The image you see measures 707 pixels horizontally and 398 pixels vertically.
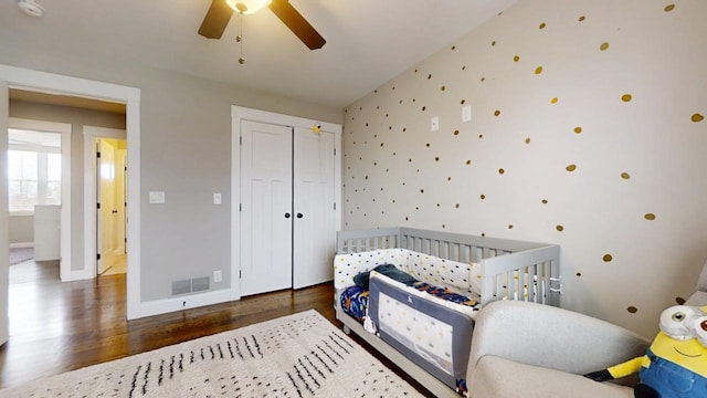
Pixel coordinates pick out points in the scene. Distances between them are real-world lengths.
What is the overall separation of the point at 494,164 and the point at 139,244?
314 cm

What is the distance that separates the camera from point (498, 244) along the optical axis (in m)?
1.84

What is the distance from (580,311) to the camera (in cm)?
148

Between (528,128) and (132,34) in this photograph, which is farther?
(132,34)

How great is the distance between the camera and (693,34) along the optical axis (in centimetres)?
113

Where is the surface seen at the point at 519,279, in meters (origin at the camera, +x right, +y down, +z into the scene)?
(0.87, 0.42, 1.39)

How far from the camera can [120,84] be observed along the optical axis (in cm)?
242

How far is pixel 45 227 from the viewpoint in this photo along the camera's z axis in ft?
15.7

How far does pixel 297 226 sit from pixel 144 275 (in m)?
1.58

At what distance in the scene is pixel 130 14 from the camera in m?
1.81

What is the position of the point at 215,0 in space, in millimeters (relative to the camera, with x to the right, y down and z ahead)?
(-673, -971, 1297)

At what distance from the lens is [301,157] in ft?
11.0

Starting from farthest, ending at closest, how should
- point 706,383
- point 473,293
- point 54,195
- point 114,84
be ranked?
1. point 54,195
2. point 114,84
3. point 473,293
4. point 706,383

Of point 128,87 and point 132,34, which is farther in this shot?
point 128,87

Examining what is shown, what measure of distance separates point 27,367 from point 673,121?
3.88 metres

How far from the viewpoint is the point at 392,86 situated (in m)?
2.80

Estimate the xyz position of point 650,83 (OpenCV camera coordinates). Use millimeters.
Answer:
(1387, -540, 1238)

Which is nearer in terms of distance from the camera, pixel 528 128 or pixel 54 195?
pixel 528 128

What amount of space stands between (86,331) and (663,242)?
3.88m

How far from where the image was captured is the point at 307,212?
3432 mm

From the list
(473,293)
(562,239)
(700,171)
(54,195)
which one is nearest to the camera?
(700,171)

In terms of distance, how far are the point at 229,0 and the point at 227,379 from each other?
2.08 m

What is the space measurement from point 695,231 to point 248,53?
9.79 ft
